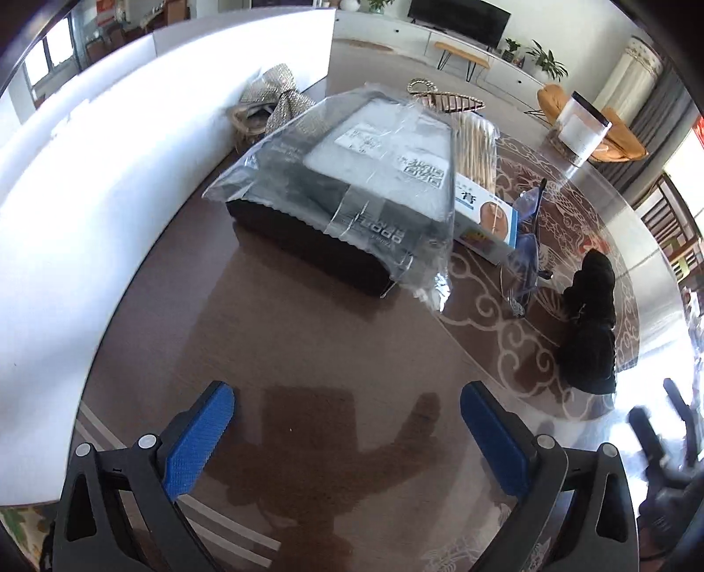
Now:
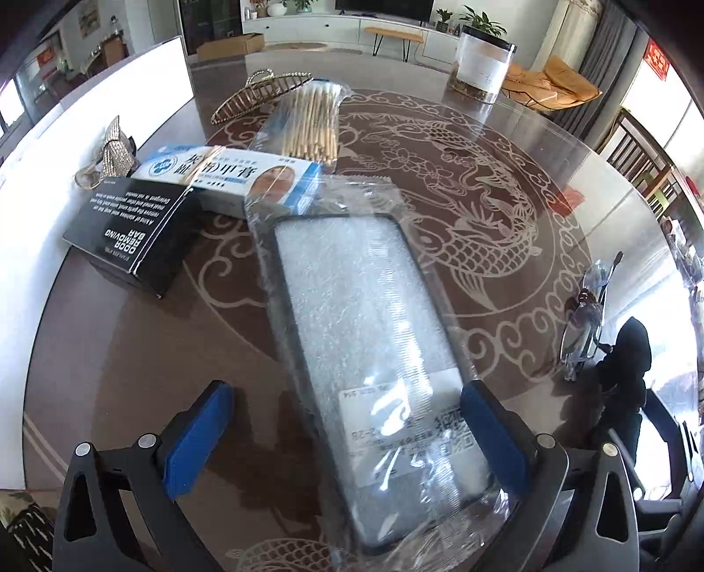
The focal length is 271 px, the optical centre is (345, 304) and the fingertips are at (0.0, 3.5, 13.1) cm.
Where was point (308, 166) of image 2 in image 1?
[511, 212]
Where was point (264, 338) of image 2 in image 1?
[484, 358]
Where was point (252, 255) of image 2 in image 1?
[468, 279]
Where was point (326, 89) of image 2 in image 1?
[483, 126]
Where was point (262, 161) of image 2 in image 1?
[476, 190]
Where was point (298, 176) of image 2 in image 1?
[509, 219]
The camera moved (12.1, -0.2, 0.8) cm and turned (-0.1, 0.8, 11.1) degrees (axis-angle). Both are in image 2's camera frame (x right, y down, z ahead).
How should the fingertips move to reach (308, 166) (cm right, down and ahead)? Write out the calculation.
Same point in image 1: (511, 212)
Lens distortion: too large to triangulate
Depth by eye: about 14.6 cm
Right of the camera: about -2.2 cm
Down from the camera: about -8.2 cm
Offset = (right, down, depth) - fingertips = (-2.2, -8.2, 14.6) - (0.0, 3.5, 13.1) = (-2.2, -11.7, 1.5) cm
Between the fingers? no
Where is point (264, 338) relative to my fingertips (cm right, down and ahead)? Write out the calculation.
Same point in image 1: (484, 358)
Lens distortion: too large to triangulate
Depth by eye: about 12.8 cm
Right of the camera: about -4.0 cm
Down from the camera: about 1.7 cm
Offset = (right, down, depth) - fingertips = (-4.0, 1.7, 12.8) - (0.0, 3.5, 13.1) = (-4.0, -1.8, -0.3) cm
Between the fingers? maybe
